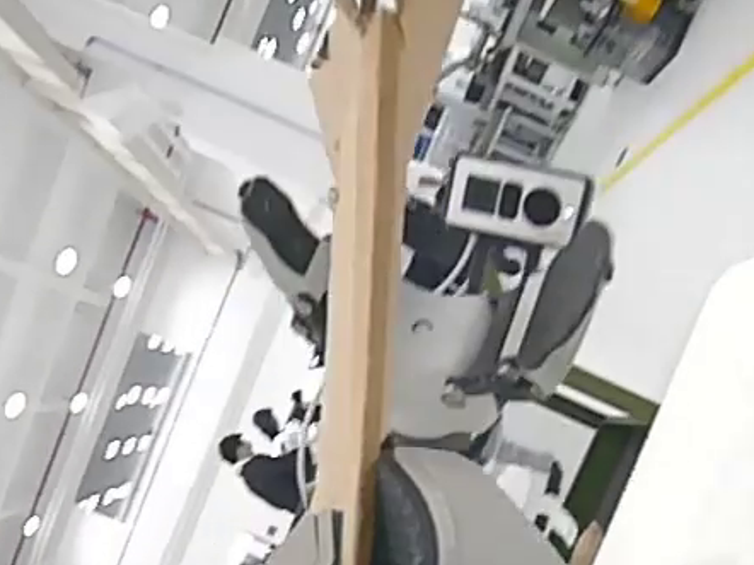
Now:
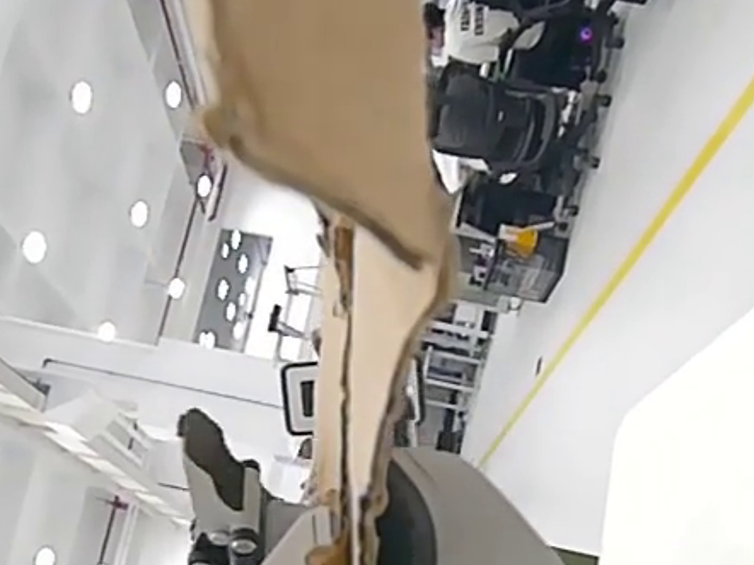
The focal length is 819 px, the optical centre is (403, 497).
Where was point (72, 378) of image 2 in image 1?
[116, 64]
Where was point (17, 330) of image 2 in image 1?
out of view
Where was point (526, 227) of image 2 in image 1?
out of view
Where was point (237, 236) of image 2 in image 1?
out of view
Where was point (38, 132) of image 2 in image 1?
out of view
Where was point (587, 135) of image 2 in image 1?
out of view
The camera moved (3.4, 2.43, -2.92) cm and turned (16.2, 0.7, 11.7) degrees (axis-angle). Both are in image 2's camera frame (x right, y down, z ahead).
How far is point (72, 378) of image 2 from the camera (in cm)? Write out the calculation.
Same point in image 1: (116, 64)
Lens distortion: small
Without the rotation = (116, 64) rotated by (-16.2, -0.7, -11.7) degrees = (78, 385)
Parallax in y = 385 - 378 = 7 px, too small to triangulate
Depth by eye: about 492.9 cm
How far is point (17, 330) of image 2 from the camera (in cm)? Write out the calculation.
Same point in image 1: out of view, so can't triangulate
Depth by eye: about 481.6 cm
